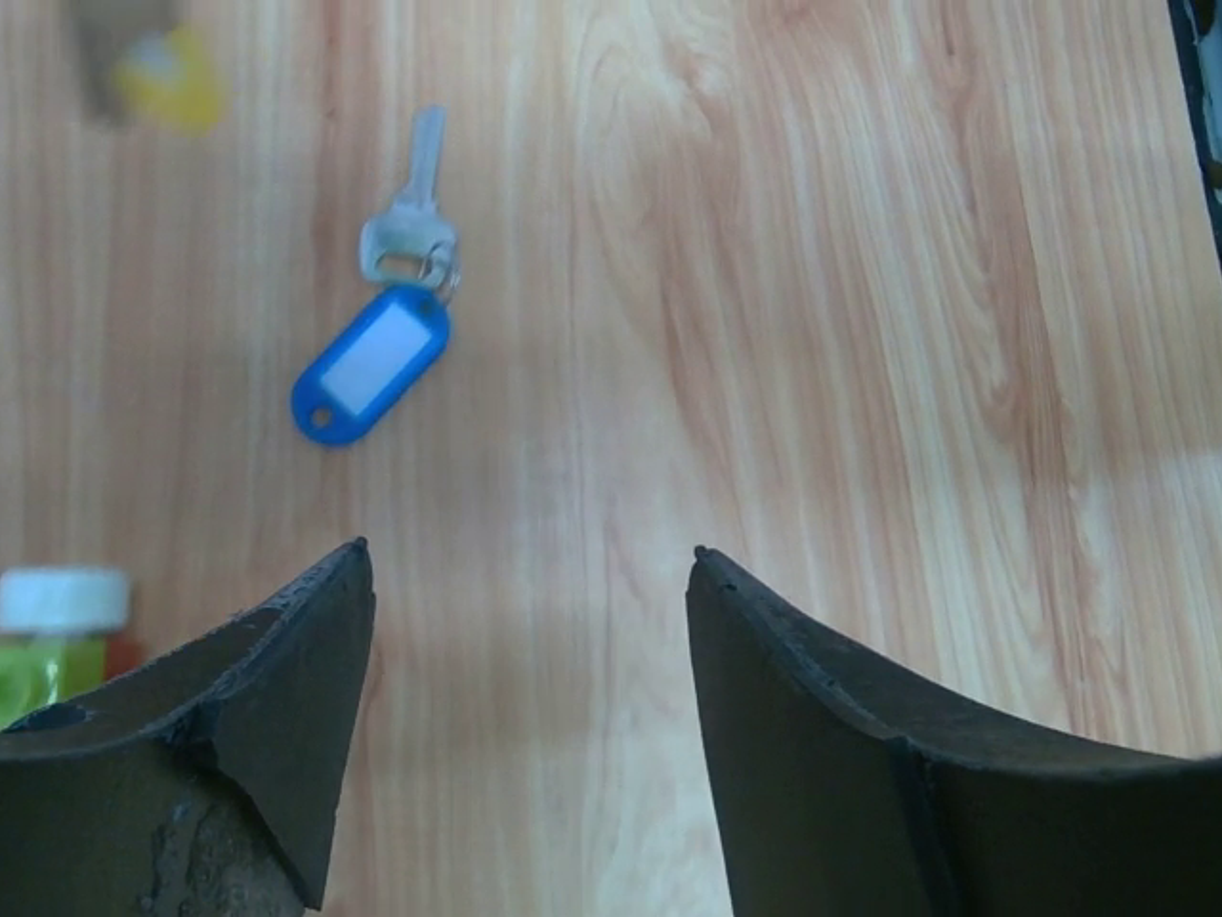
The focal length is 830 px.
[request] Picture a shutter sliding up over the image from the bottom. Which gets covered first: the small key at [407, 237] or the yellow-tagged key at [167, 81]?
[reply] The small key
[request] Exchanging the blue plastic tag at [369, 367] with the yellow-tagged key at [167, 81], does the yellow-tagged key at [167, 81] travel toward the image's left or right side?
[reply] Right
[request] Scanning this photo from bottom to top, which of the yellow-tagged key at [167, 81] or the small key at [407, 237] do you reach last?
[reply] The yellow-tagged key
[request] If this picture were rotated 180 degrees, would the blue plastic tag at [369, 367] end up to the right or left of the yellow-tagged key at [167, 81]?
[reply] Left
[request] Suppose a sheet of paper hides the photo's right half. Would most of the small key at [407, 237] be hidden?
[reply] No
